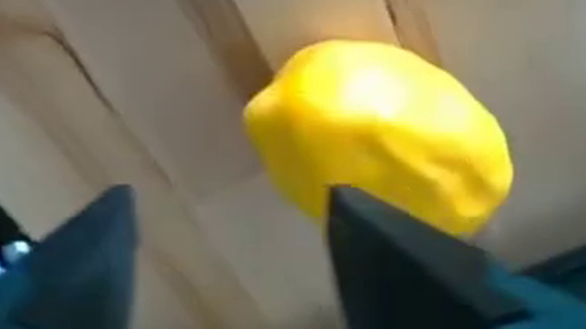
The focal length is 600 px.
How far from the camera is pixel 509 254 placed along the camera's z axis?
238 mm

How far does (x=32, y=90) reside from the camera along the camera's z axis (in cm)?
15.9

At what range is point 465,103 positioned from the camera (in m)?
0.158

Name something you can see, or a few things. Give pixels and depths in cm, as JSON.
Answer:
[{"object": "yellow lemon", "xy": [379, 136], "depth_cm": 14.7}]

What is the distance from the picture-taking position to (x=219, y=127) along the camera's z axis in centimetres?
18.0

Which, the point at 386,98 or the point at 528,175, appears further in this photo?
the point at 528,175

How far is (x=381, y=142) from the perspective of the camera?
148 mm

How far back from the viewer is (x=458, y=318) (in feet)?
0.236

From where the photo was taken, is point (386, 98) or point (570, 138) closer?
point (386, 98)

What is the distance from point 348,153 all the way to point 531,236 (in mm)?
113

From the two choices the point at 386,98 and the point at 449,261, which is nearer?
the point at 449,261

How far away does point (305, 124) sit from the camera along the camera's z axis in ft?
0.469

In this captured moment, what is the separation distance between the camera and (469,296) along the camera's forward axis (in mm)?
72

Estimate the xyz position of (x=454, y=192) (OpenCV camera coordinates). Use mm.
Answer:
(39, 6, 159)

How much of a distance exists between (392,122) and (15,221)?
0.121m

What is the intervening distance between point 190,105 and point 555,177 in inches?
4.96

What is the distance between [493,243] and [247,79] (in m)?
0.115

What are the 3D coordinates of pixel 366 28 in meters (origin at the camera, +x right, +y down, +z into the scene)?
(0.020, -0.038, 0.171)
